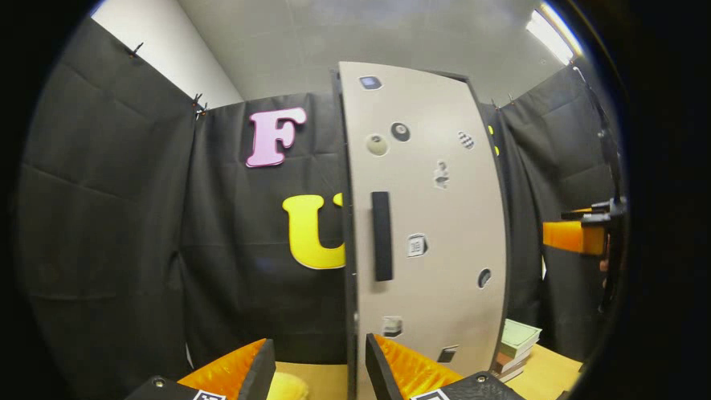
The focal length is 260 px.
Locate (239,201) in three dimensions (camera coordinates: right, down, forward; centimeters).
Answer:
(-53.6, 0.1, 110.0)

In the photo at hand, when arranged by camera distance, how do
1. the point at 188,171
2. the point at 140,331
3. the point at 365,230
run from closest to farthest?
the point at 365,230 < the point at 140,331 < the point at 188,171

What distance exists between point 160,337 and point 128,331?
184 millimetres

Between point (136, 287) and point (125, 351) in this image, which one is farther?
point (136, 287)

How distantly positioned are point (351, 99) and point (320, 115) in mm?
788

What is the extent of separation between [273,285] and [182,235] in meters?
0.573

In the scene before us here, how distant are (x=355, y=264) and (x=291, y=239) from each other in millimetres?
627

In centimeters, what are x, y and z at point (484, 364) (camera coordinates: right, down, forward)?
(33.8, 43.8, 44.4)

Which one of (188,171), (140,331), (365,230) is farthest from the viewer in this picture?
(188,171)

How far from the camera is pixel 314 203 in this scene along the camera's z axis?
1.062 metres

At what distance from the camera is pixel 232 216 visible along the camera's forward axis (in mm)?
1074

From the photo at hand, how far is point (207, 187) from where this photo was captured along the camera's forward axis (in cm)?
113.2

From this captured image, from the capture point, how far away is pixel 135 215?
0.808m

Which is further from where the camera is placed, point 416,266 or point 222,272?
point 222,272

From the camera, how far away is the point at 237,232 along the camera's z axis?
104.4 centimetres

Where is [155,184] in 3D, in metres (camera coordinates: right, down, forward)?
(-0.961, -0.107, 0.969)

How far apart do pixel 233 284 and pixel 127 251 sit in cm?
50.9

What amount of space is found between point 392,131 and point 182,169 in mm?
1215

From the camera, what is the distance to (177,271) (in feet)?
3.215

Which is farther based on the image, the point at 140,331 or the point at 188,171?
the point at 188,171

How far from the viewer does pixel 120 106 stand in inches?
28.63

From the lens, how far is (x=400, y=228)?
47.6 cm

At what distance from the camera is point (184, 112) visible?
4.118 feet
